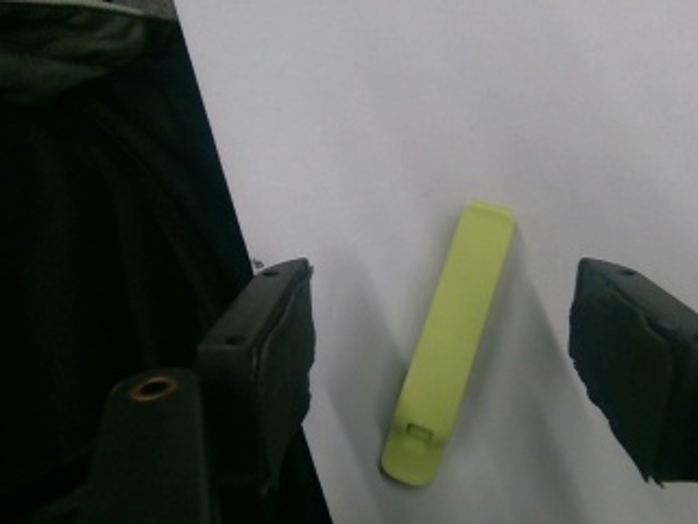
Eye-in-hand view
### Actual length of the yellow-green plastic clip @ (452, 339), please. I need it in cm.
approximately 6.9cm

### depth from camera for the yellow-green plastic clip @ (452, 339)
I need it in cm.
approximately 11.1cm

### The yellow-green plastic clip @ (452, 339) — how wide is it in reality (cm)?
approximately 1.4cm

